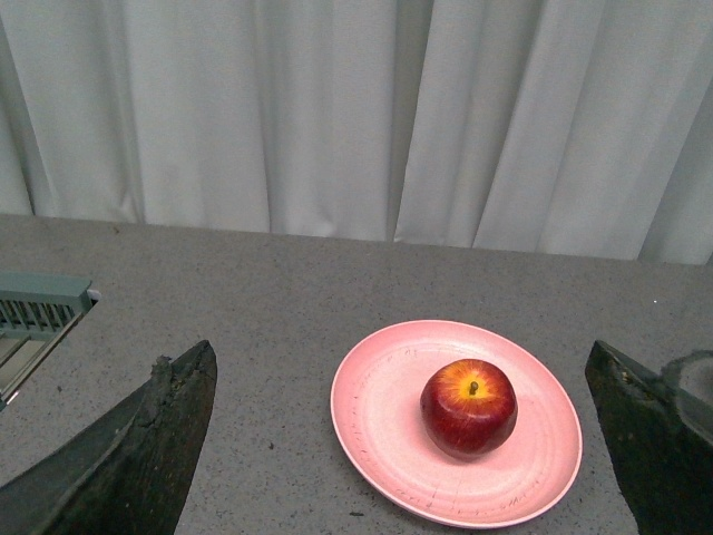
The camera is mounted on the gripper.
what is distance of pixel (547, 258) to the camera From the lens, pixel (547, 258) is about 70.7 cm away.
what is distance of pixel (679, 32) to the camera From the lens, pixel (679, 32) is about 53.7 cm away.
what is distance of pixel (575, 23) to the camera From the lens, pixel (575, 23) is about 52.7 cm away.
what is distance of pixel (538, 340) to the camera From the lens, pixel (538, 340) is about 53.6 cm away.
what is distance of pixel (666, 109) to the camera From the lens, pixel (666, 109) is about 58.0 cm away.
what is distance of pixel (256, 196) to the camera From the lens, pixel (256, 196) is about 69.5 cm away.
